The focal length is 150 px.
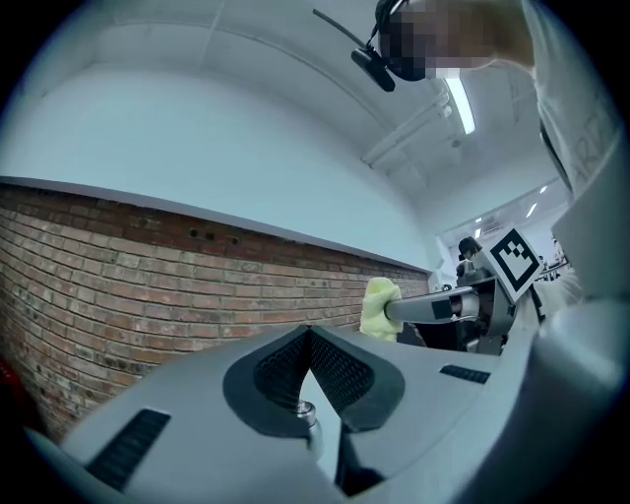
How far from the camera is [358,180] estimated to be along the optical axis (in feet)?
4.79

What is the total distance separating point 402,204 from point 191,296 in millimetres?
2829

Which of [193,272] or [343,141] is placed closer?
[193,272]

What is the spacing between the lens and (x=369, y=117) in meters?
1.52

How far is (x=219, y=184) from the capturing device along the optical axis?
568 mm

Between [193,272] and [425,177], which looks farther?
[425,177]

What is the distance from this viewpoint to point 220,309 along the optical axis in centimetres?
54.5

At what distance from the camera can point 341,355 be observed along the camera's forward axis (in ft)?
0.22

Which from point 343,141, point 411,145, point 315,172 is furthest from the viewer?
point 411,145

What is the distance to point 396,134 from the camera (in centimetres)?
144.7

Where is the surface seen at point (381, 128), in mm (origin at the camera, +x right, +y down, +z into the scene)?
(948, -1760, 1655)

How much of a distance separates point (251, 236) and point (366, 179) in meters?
1.50

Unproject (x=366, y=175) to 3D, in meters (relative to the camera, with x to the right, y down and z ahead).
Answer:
(0.638, -0.939, 1.661)

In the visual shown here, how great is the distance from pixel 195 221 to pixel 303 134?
3.825 feet

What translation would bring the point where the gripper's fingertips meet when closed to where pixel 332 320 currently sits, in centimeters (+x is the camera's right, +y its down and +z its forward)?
(10.1, 37.1, 76.2)

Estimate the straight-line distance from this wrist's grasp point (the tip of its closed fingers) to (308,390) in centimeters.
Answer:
59.3

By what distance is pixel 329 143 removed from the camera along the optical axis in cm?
136.8

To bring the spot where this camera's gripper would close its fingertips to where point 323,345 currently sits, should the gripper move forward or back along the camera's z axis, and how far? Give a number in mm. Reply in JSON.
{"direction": "back", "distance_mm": 27}

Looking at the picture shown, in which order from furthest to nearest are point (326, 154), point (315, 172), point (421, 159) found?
point (421, 159)
point (326, 154)
point (315, 172)

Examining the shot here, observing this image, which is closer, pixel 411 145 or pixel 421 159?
pixel 411 145

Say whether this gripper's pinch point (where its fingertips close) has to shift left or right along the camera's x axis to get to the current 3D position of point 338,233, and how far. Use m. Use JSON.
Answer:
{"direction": "right", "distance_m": 0.143}

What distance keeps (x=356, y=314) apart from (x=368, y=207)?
38.60 inches

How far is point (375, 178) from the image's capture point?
1.83 m

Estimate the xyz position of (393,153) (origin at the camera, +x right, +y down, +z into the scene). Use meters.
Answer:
(1.095, -1.383, 1.715)

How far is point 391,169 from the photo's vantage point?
2.32 metres

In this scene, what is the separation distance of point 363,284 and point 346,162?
124.2cm

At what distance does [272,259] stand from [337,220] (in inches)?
19.91
